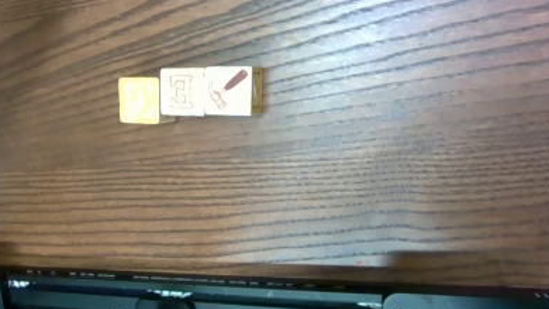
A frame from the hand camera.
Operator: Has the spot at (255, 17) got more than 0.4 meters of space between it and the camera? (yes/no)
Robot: No.
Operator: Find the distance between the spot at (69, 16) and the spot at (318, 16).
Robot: 0.186 meters.
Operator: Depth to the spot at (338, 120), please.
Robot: 0.305 meters.
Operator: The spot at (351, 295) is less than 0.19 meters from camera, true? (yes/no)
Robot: No.
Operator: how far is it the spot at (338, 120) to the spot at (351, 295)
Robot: 0.110 meters.
